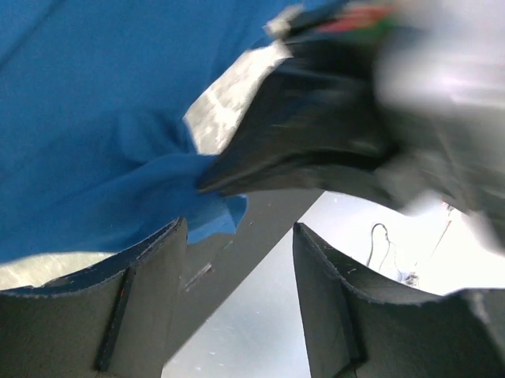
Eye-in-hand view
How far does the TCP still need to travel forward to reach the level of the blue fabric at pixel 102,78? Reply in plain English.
The approach-axis offset between the TCP and the blue fabric at pixel 102,78 is 13.9 centimeters.
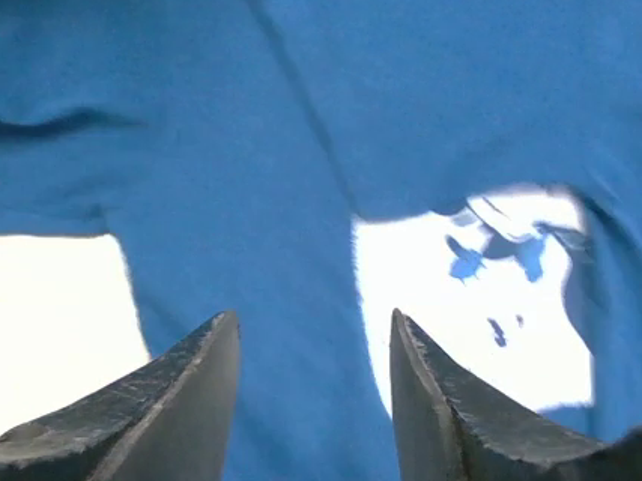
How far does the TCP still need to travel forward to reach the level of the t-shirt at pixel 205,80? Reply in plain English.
The approach-axis offset between the TCP and the t-shirt at pixel 205,80 is 19.0 centimeters.
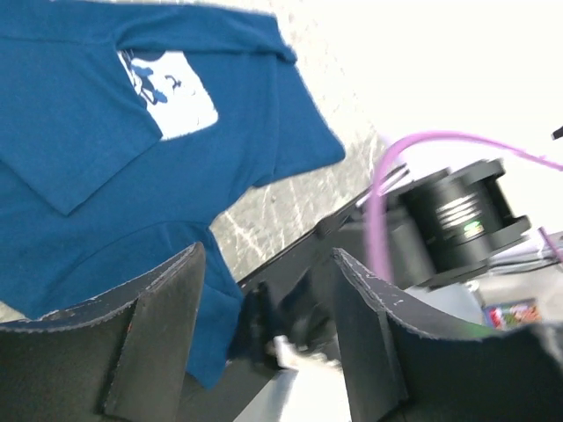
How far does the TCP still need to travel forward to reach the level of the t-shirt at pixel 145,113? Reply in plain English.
The approach-axis offset between the TCP and the t-shirt at pixel 145,113 is 28.5 centimeters.
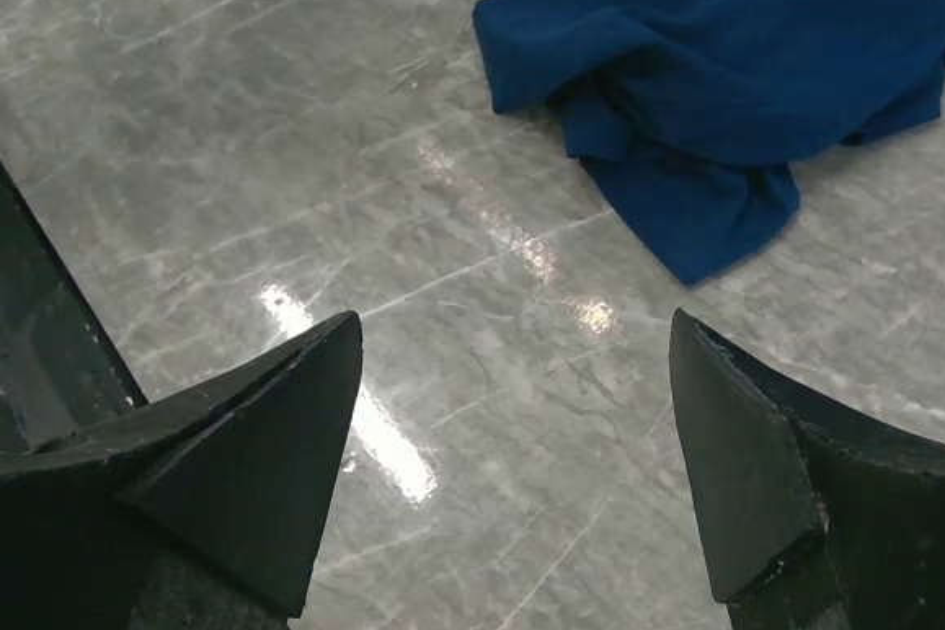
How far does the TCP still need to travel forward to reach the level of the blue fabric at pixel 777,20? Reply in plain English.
The approach-axis offset between the TCP and the blue fabric at pixel 777,20 is 21.5 centimeters.
